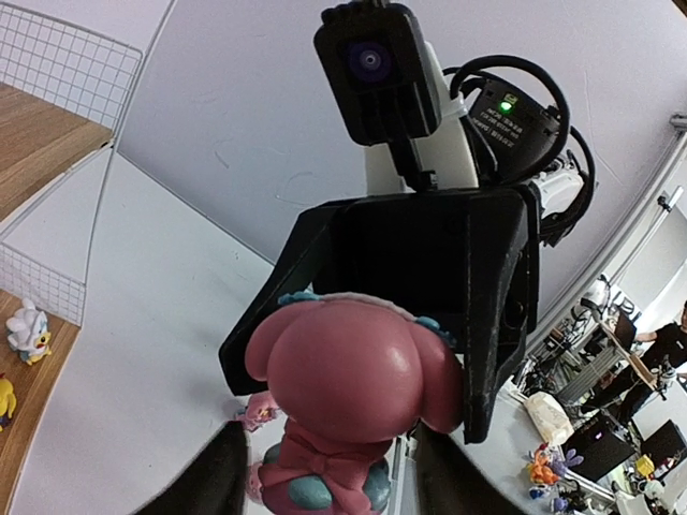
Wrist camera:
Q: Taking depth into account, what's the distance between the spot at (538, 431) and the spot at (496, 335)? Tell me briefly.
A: Around 0.887 m.
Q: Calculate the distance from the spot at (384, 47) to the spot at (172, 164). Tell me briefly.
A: My estimate is 0.755 m.
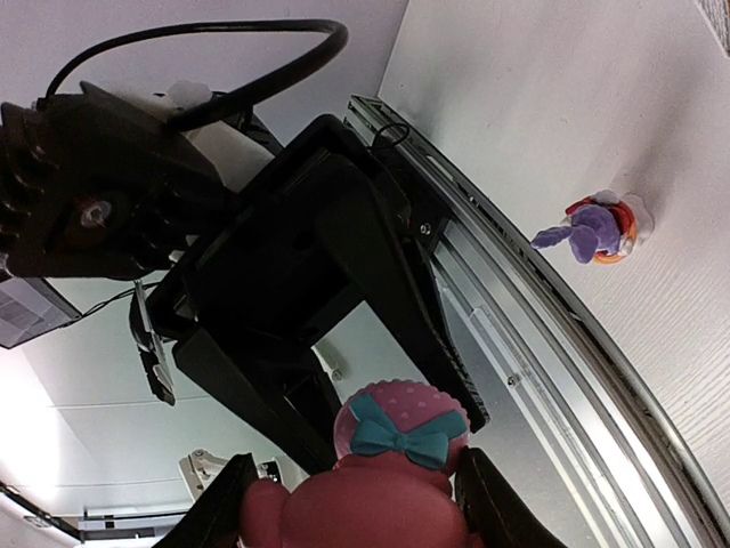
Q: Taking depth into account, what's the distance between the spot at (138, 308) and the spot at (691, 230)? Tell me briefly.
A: Around 0.665 m.
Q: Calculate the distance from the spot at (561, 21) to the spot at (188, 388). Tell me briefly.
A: My estimate is 1.684 m.
